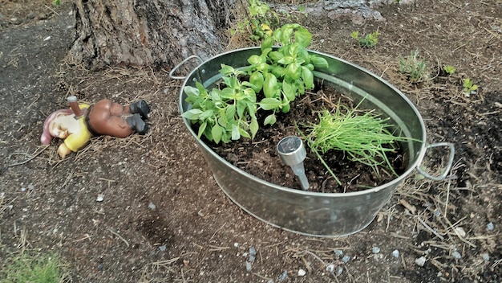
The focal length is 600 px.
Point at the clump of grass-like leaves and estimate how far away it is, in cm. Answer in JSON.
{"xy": [354, 137], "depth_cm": 144.0}
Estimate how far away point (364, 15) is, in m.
2.082
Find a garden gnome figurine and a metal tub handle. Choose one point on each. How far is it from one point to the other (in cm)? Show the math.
Garden gnome figurine: pixel (93, 123), depth ≈ 159.2 cm
Metal tub handle: pixel (447, 165), depth ≈ 133.7 cm
Offset across the image ≈ 86.7 cm
Depth offset = 159.2 - 133.7 = 25.5 cm
Distance = sqrt(offset across the image^2 + depth offset^2) = sqrt(86.7^2 + 25.5^2) = 90.4 cm
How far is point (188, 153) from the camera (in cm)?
162.7
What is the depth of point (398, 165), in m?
1.447
